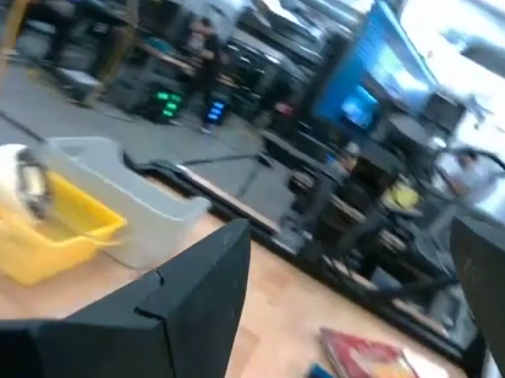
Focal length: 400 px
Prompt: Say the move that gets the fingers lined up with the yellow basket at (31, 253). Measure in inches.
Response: left by 10.5 inches; down by 5.7 inches

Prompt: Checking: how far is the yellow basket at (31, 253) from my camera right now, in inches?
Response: roughly 14.0 inches

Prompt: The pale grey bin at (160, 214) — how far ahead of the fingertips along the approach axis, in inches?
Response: roughly 12.5 inches

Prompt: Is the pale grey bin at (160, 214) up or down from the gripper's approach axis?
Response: down

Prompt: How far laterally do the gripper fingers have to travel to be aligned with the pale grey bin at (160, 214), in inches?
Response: left by 7.5 inches

